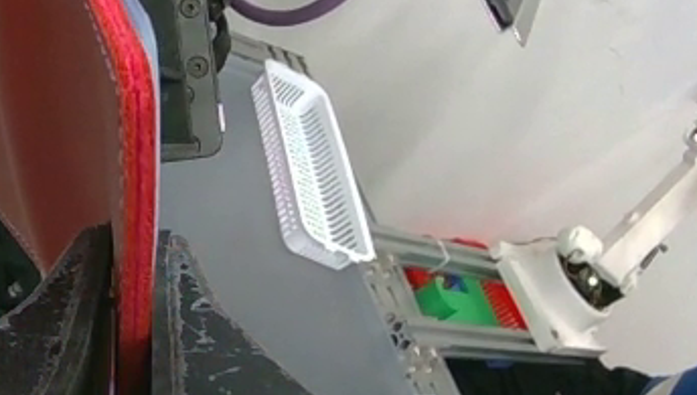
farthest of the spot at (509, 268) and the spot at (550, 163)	the spot at (550, 163)
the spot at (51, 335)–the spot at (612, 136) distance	2.39 m
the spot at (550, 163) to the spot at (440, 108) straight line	0.59 m
